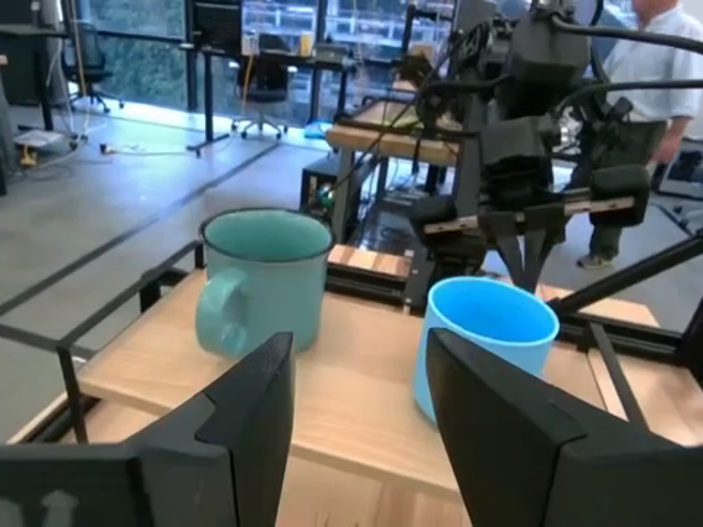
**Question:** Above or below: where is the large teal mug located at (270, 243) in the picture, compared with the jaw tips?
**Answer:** above

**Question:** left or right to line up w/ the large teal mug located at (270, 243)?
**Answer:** left

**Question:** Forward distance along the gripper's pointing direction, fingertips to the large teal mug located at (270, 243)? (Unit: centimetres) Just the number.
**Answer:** 30.4

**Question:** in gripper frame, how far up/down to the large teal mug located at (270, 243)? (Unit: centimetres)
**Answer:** 6.6 down

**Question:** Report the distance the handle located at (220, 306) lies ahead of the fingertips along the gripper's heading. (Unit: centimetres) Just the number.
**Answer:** 21.6

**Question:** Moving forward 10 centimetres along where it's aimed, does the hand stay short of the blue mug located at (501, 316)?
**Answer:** yes

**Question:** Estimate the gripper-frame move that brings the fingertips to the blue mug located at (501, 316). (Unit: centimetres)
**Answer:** 12.8 right, 9.8 down, 22.3 forward

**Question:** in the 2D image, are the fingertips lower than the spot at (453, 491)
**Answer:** no

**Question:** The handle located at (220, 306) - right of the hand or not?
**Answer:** no

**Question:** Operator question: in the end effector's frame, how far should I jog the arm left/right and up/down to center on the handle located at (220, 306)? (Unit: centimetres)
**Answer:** 7.9 left, 8.7 down

